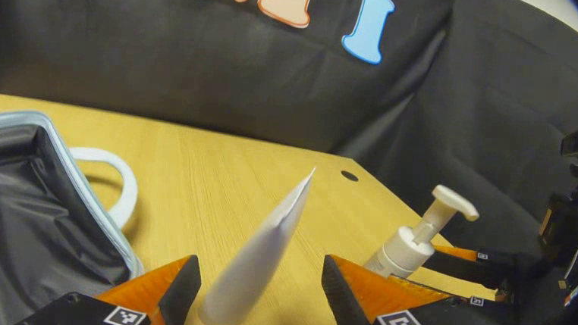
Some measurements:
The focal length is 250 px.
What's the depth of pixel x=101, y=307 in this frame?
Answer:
5.4 centimeters
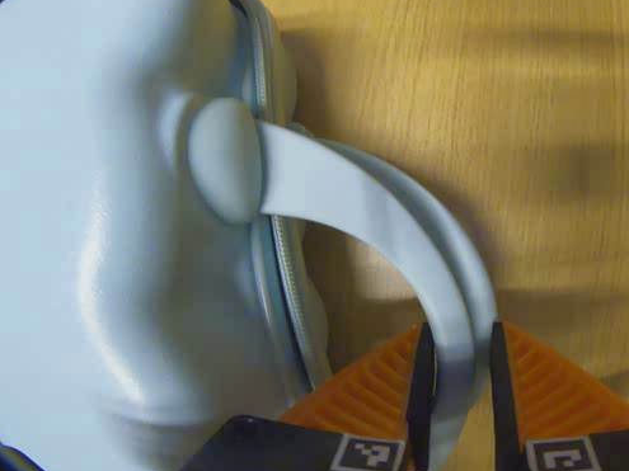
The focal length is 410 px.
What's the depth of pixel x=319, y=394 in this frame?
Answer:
10.4 centimeters
